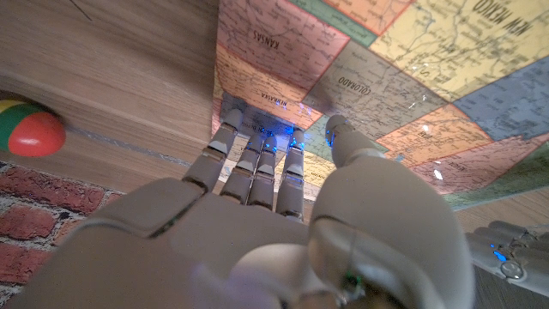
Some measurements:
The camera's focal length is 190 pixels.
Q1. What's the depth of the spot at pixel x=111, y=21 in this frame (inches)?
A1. Around 5.6 inches.

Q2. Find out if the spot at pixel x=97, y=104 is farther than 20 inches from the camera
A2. No.

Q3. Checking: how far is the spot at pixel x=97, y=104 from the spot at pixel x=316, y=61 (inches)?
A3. Around 9.9 inches.

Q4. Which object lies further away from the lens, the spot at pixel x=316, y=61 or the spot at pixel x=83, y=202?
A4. The spot at pixel x=83, y=202.

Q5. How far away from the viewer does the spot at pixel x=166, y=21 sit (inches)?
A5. Around 5.4 inches.

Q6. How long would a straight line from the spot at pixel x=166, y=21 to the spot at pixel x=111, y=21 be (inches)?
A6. Around 1.7 inches.

